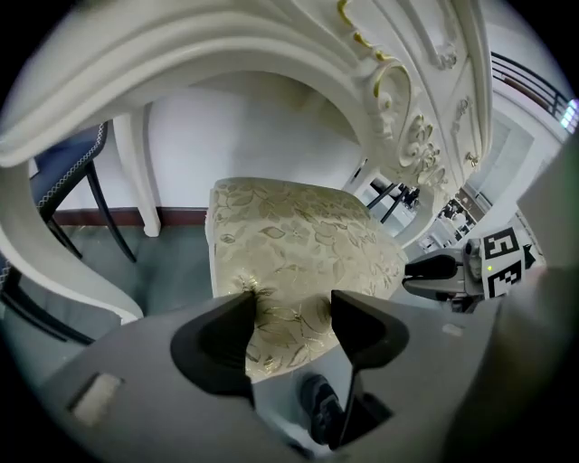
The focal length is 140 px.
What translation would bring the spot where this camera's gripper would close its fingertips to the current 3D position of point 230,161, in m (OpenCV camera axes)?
(-0.220, -0.289, 0.314)

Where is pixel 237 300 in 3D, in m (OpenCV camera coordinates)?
(-0.031, 0.042, 0.072)

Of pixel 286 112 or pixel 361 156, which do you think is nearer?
pixel 286 112

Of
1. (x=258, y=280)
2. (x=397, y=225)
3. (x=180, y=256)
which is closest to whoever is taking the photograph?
(x=258, y=280)

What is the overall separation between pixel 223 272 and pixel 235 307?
3.7cm

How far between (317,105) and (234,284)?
554 millimetres

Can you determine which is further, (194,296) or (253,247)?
(194,296)

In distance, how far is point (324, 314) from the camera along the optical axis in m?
0.094

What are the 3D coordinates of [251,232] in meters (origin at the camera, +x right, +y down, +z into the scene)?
(-0.033, 0.003, 0.112)

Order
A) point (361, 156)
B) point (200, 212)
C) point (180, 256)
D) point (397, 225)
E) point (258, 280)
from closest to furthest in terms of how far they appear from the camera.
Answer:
point (258, 280)
point (180, 256)
point (200, 212)
point (361, 156)
point (397, 225)

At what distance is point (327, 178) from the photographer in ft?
2.118

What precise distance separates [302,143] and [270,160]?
5.37 inches

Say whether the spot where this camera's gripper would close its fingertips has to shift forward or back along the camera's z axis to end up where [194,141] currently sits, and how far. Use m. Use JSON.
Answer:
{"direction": "forward", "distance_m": 0.218}

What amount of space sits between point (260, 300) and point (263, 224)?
6.2cm

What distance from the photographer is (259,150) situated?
17.12 inches

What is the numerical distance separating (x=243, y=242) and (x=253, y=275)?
0.090ft

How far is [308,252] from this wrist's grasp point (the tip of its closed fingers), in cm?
3.4

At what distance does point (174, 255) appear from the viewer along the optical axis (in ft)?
1.415

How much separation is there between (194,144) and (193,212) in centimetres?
28.7

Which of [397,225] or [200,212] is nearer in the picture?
[200,212]

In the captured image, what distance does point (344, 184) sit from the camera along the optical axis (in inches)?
28.13

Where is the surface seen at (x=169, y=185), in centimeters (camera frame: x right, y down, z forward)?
(-44.0, -15.6, 38.6)

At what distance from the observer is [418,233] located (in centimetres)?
40.9

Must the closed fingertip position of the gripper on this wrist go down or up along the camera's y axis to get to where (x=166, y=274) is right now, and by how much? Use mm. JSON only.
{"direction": "down", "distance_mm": 111}

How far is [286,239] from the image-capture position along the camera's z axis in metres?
0.115

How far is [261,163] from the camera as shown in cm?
47.4

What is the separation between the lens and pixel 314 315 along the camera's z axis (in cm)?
9.3
